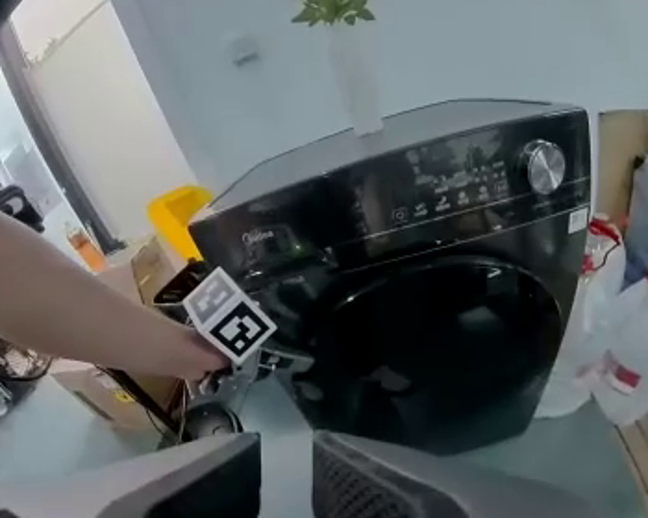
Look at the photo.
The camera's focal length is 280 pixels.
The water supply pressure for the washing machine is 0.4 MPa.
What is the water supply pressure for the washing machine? The water supply pressure for the washing machine is 0.4 MPa.
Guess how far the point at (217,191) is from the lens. 102.7 centimeters
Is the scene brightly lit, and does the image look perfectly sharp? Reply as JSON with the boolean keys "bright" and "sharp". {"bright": true, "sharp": false}
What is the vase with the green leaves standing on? The washing machine
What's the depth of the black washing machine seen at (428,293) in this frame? 39.0 centimeters
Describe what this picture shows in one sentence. A black front-loading washing machine stands against a pale wall, with a vase on top, bags and boxes around it, and a person's arm reaching in from the left beside a cube with a black-and-white marker.
